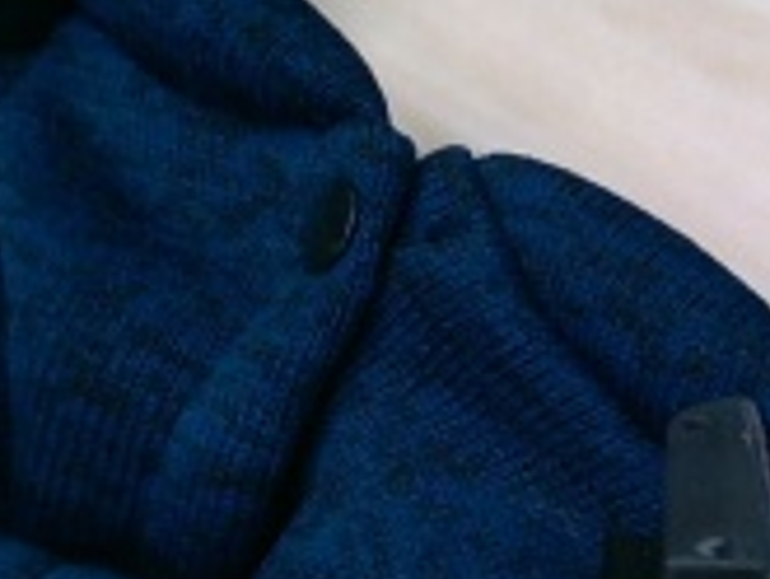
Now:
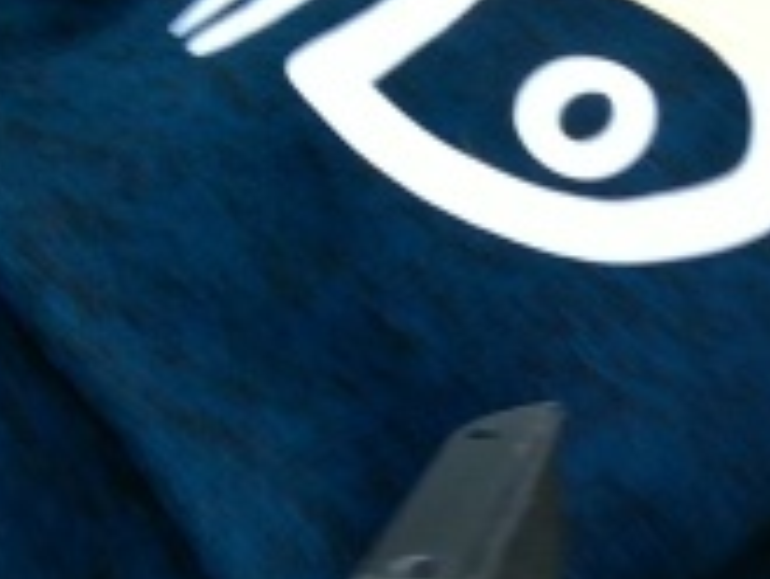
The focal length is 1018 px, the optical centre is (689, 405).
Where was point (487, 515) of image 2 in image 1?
on the gripper
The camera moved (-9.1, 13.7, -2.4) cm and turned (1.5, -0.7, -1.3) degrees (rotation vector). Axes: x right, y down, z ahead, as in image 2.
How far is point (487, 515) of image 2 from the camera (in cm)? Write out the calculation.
In image 1: it moves with the camera, so can't triangulate
Depth by eye: about 7.7 cm
